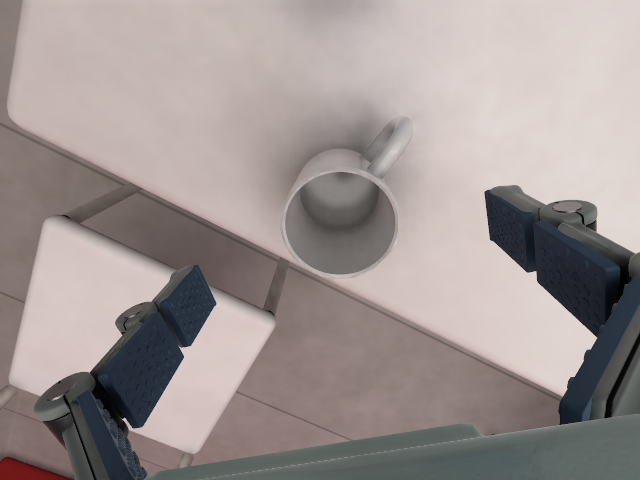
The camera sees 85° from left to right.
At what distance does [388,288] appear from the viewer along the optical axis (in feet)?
1.007

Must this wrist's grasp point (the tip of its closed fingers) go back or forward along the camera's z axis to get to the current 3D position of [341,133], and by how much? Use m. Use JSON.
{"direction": "forward", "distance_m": 0.086}

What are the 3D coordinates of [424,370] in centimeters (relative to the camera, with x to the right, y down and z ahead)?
(38.3, 47.9, 129.3)

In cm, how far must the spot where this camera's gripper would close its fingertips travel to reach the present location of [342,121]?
12.3

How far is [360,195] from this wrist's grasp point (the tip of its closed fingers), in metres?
0.108

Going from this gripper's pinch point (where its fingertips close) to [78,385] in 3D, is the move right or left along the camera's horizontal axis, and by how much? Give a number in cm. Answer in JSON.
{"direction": "left", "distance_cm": 8.2}

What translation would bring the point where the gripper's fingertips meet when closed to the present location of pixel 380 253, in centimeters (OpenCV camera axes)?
(2.8, 0.3, 4.6)

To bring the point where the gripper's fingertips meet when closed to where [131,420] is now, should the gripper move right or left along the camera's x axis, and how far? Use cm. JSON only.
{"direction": "left", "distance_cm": 7.1}

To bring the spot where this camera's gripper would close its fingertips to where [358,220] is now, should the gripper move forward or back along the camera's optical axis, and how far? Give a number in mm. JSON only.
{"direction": "forward", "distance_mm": 106}

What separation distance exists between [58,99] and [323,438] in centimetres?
153.5

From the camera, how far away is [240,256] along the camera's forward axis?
113.7 cm

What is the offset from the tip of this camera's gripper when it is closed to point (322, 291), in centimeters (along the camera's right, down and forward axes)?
(-0.1, 16.6, 100.6)

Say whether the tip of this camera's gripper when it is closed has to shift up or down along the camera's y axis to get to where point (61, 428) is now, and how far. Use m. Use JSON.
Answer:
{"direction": "down", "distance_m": 0.049}

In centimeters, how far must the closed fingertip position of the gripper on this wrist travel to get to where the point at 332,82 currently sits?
13.6

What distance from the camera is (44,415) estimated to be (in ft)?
0.330

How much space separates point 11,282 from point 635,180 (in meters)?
1.625

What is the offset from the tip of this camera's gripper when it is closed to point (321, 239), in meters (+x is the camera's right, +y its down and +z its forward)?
(-0.008, -0.006, 0.088)

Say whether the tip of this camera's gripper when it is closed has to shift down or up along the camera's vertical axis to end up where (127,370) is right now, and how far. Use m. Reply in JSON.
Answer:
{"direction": "down", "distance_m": 0.038}

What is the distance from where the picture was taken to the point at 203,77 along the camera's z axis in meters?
0.245

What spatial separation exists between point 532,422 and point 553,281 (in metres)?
1.623
